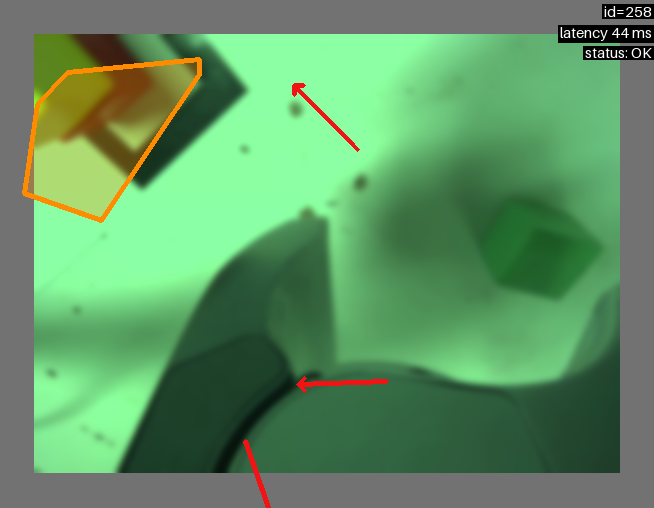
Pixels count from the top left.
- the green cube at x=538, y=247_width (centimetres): 5.7
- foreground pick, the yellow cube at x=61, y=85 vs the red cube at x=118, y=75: yellow cube
